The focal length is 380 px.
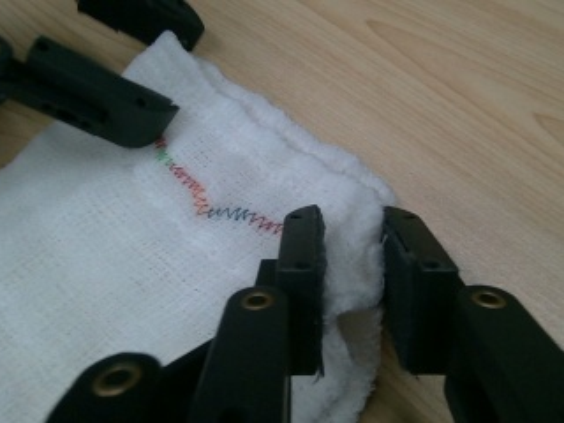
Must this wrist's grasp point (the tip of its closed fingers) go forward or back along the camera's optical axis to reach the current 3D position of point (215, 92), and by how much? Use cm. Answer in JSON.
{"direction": "forward", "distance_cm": 1.9}

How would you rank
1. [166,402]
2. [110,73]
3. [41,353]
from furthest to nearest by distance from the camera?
[110,73], [41,353], [166,402]

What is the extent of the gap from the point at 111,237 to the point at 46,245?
0.018 m

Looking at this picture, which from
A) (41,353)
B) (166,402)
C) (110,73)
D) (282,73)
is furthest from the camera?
(282,73)

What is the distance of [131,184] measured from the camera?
11.2 cm

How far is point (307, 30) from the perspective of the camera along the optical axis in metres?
0.160

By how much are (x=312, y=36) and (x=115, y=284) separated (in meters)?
0.121

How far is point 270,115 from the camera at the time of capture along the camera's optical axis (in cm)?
12.8

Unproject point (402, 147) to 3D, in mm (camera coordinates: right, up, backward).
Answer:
(41, 22, -127)

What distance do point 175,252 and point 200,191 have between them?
17 mm

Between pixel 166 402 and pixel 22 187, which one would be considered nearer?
pixel 166 402

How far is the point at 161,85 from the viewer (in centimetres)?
13.5

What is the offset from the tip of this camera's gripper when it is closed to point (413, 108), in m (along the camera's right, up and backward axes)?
(0.028, 0.043, -0.022)

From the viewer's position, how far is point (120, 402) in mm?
51

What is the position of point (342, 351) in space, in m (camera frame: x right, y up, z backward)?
(0.013, -0.030, -0.080)

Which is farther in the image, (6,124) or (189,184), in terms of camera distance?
(6,124)

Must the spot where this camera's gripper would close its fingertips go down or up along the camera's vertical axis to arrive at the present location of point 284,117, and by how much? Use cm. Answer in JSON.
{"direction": "up", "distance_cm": 4.0}

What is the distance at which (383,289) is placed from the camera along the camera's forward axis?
0.086 meters

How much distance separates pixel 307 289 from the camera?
0.220 ft

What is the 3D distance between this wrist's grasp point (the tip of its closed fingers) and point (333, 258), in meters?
0.026

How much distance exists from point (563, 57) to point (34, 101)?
0.178 meters

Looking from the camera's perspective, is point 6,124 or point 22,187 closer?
point 22,187

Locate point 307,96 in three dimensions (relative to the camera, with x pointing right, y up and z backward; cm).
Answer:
(1.0, 4.4, -14.4)

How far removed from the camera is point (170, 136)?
4.70 inches

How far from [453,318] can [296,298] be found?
28mm

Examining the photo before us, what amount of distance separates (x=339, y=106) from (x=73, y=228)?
3.68 inches

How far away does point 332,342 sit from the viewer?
0.080 meters
